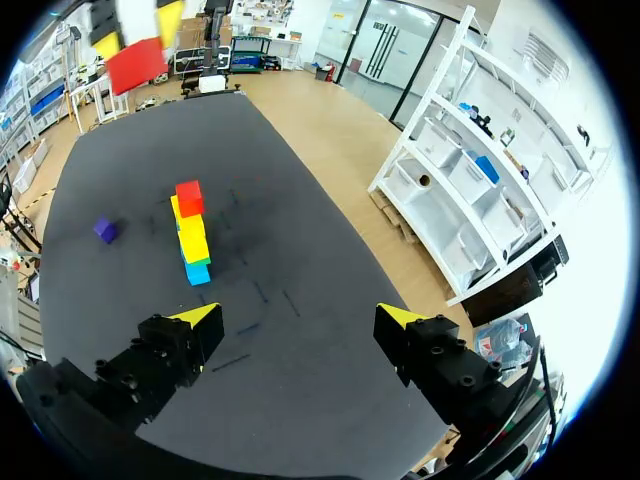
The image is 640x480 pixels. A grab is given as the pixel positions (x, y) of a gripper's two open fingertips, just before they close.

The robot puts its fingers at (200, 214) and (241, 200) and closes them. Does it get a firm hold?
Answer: No

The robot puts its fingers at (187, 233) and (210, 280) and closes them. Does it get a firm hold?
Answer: No

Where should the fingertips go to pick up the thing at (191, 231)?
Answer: [[160, 219], [221, 212]]

